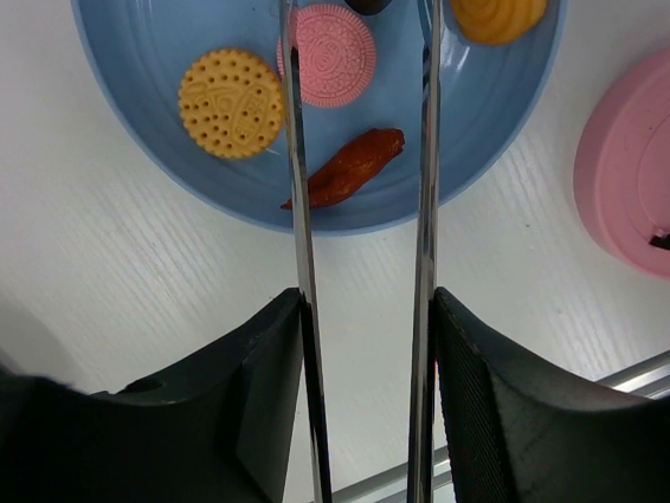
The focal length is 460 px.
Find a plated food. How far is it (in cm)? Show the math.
Location: (329, 55)
Edges: (326, 2), (344, 105)
Size in pixels = √((344 − 326)² + (105 − 2)²) = 105 px
Physical size ≈ 4.4 cm
Depth = focal length × physical size / size in pixels = 460 × 4.4 / 105 = 19.3 cm
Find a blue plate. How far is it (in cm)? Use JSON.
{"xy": [131, 14], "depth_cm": 19.6}
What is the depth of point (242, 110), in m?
0.207
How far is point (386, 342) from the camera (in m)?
0.269
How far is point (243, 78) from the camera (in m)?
0.203
